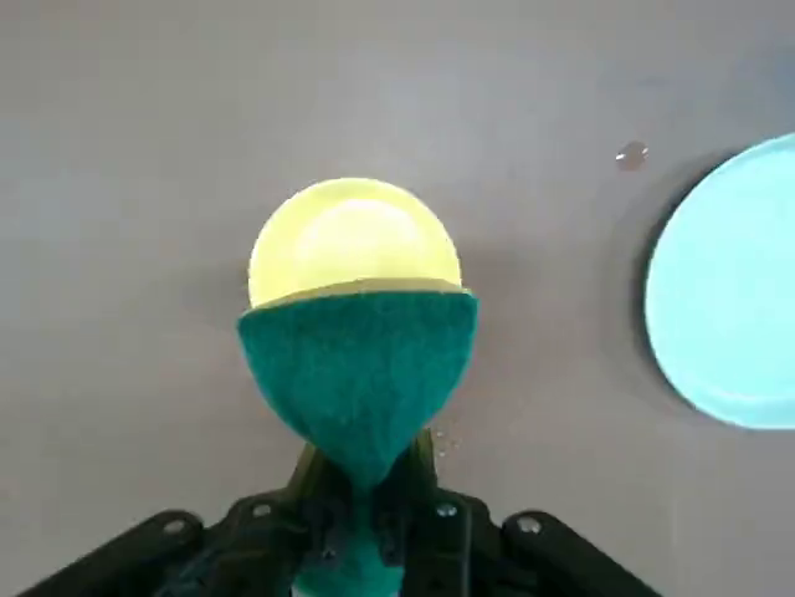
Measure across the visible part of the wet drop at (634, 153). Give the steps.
Real span ≈ 2.1 cm
Endpoints: (619, 169), (644, 144)
Apparent span = √((644 - 619)² + (169 - 144)²) = 35 px
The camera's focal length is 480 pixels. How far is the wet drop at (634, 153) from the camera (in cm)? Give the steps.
Distance = focal length · real span / apparent span = 480 · 2.1 / 35 = 28.8 cm
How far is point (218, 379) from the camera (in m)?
0.33
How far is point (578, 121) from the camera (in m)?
0.29
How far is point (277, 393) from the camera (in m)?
0.12
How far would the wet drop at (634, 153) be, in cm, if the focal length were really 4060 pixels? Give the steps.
Distance = focal length · real span / apparent span = 4060 · 2.1 / 35 = 243.6 cm
